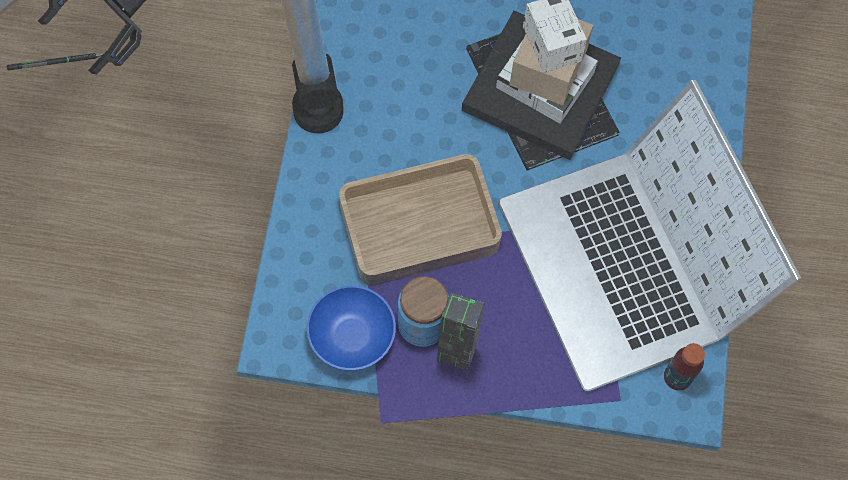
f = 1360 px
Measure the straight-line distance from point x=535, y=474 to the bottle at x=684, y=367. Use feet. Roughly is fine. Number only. 3
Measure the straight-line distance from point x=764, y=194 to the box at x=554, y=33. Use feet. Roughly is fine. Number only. 4
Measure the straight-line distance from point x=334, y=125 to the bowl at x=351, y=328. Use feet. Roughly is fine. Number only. 1
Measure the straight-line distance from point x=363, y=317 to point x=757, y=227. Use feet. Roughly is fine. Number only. 2
